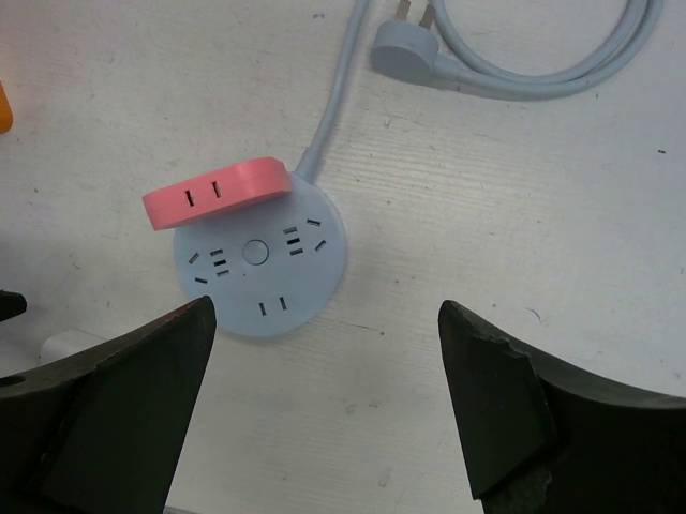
the pink plug block offset from the gripper tips along pointing direction: 5.9 centimetres
the pink plug block left-right relation to gripper: left
